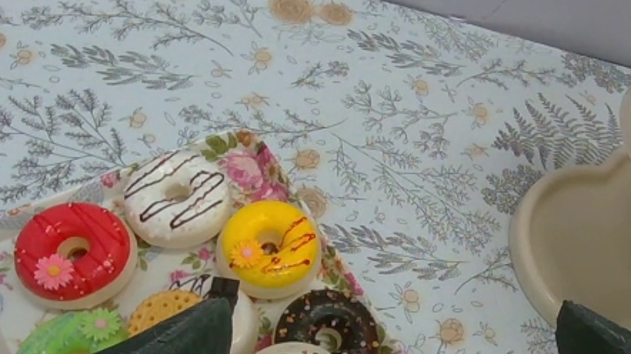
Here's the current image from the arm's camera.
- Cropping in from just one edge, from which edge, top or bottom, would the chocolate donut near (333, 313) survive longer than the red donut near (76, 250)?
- top
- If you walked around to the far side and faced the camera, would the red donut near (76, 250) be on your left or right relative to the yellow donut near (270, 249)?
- right
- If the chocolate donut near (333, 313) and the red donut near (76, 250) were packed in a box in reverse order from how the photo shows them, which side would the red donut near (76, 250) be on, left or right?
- right
